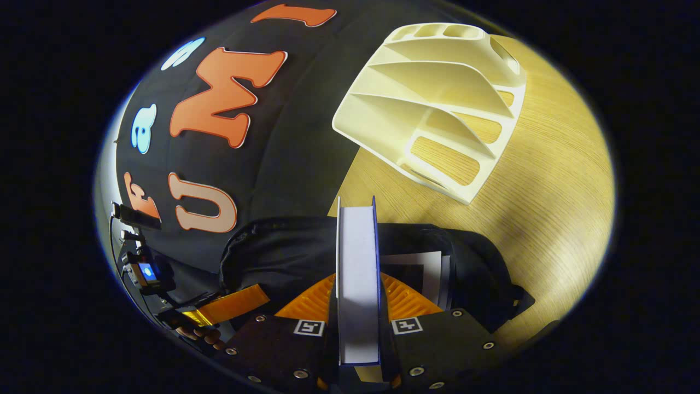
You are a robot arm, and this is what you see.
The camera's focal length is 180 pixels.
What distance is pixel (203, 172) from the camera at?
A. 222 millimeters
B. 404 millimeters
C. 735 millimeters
B
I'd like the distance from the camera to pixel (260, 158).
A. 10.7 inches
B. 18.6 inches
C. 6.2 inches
B
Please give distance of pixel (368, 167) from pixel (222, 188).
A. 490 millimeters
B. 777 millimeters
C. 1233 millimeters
A
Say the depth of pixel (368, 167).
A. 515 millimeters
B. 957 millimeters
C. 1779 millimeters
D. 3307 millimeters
A
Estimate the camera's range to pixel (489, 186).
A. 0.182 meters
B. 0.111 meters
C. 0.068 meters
A
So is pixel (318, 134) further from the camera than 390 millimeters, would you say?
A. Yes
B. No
A
